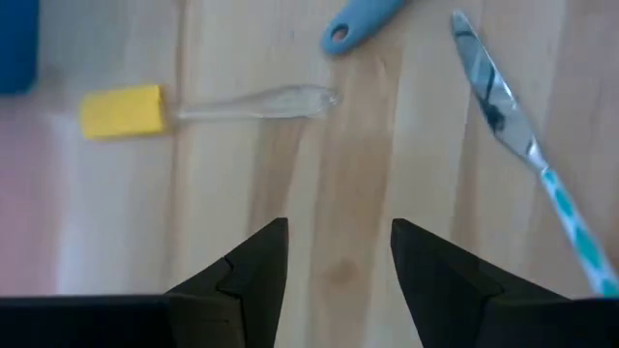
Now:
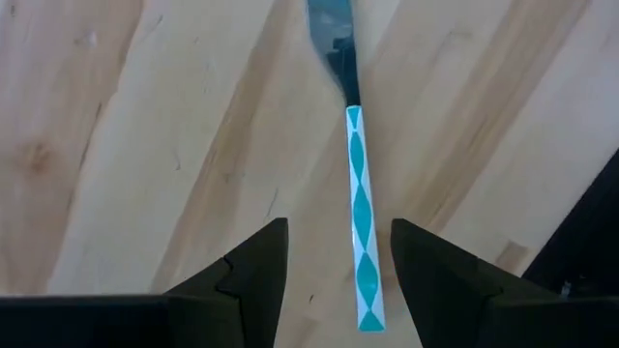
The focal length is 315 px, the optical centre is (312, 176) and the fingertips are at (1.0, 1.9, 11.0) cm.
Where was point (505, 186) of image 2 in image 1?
out of view
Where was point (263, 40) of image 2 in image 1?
[466, 145]
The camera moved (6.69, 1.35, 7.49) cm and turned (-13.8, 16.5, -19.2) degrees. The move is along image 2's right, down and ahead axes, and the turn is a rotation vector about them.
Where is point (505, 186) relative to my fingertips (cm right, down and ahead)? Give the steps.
Match in image 1: out of view, so can't triangulate
Estimated depth ≈ 16.5 cm
Right of the camera = (x - centre x) · depth / focal length = (505 - 312) · 16.5 / 315 = 10.1 cm
Down from the camera = (y - centre y) · depth / focal length = (186 - 176) · 16.5 / 315 = 0.5 cm
From the fingertips = (right, down, depth) - fingertips = (10.1, 0.5, 16.5) - (1.0, 1.9, 11.0) = (9.1, -1.4, 5.5) cm
Would closing now pinch that exact spot? no
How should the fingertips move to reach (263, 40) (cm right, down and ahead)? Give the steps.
Match in image 1: (466, 145)
Lens distortion: small
With the camera's turn undone = (466, 145) rotated by (13.8, -16.5, 19.2) degrees = (383, 109)
Parallax in x = 383 - 263 = 120 px
Pixels from centre = 383 - 312 = 71 px
Depth = (focal length · move right - pixels from centre · move ahead) / parallax = (315 · 6.69 - 71 · 7.49) / 120 = (2107.35 - 531.79) / 120 = 1575.56 / 120 = 13.1 cm
Right of the camera = (x - centre x) · depth / focal length = (263 - 312) · 13.1 / 315 = -2.0 cm
Down from the camera = (y - centre y) · depth / focal length = (40 - 176) · 13.1 / 315 = -5.7 cm
From the fingertips = (right, down, depth) - fingertips = (-2.0, -5.7, 13.1) - (1.0, 1.9, 11.0) = (-3.0, -7.6, 2.1) cm
Would closing now pinch that exact spot? no
